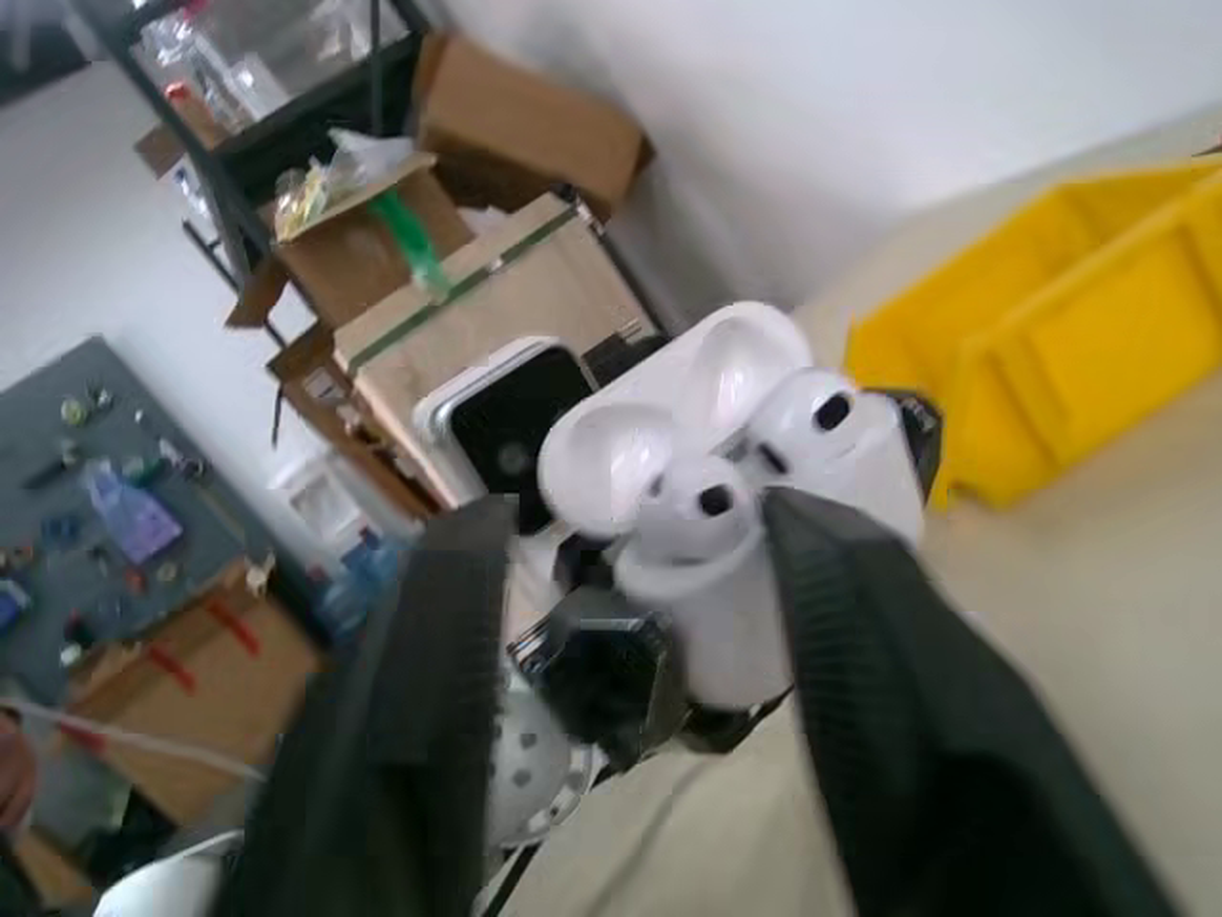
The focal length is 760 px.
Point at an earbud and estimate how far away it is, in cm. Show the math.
Location: (697, 514)
Edge pixels: (696, 457), (696, 562)
Size in the image = 562 - 457 = 105 px
Actual size ≈ 1.7 cm
Distance = focal length * actual size / size in the image = 760 * 1.7 / 105 = 12.3 cm
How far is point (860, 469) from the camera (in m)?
0.12
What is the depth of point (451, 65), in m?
1.00
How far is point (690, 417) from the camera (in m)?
0.14
